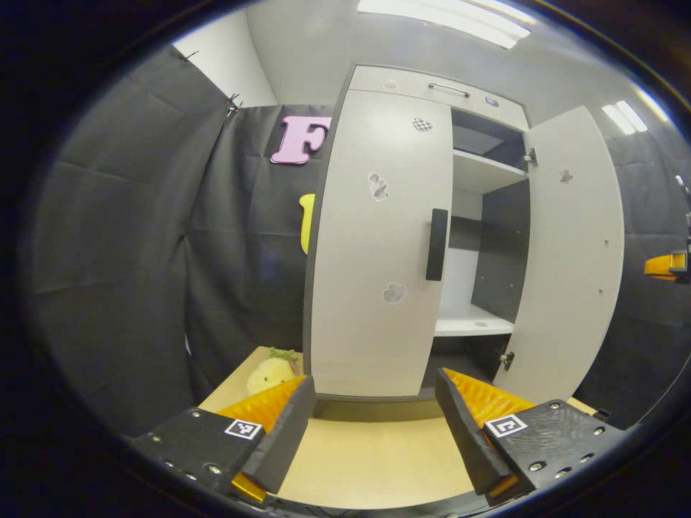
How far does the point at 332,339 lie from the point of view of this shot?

45.3 cm.

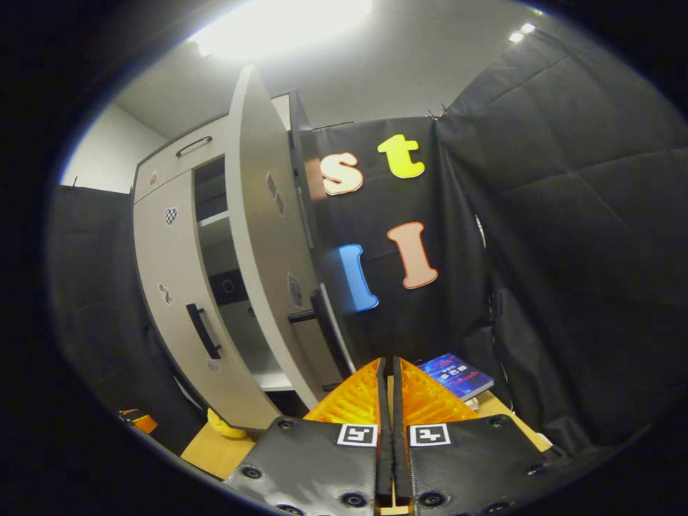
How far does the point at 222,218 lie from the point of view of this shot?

41.7 cm.

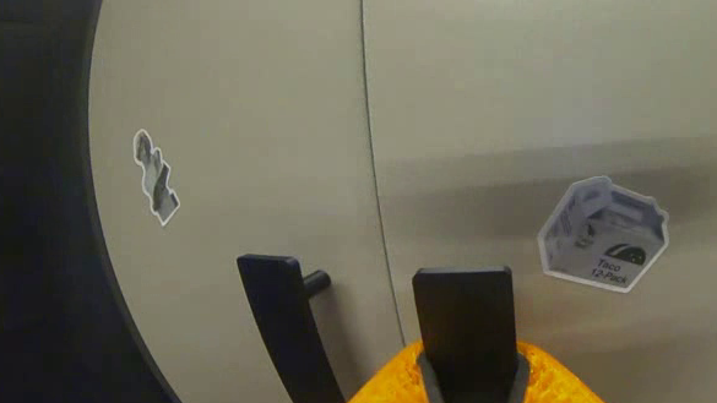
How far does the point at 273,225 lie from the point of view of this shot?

18.7 cm.

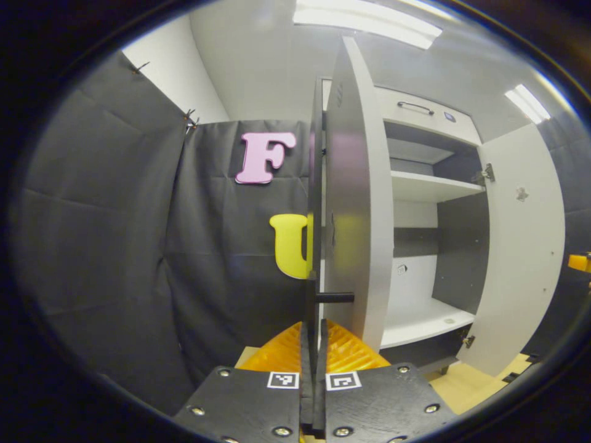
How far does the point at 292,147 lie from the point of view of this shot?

36.5 cm.

